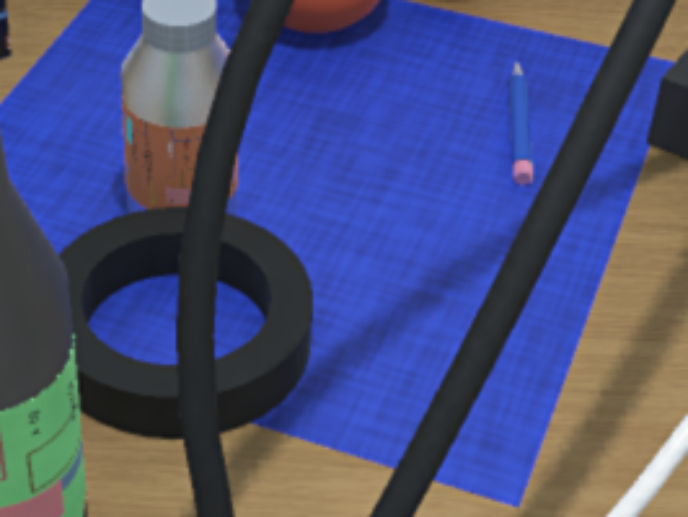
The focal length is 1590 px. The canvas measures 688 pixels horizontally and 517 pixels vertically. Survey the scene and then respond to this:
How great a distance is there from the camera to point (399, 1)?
841 millimetres

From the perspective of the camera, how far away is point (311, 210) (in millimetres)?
713

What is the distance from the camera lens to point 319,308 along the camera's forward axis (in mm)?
666

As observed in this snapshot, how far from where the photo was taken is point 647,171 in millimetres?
746

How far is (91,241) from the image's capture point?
65.4 centimetres

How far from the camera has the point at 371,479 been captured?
60.0 cm

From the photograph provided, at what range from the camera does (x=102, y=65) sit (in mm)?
785
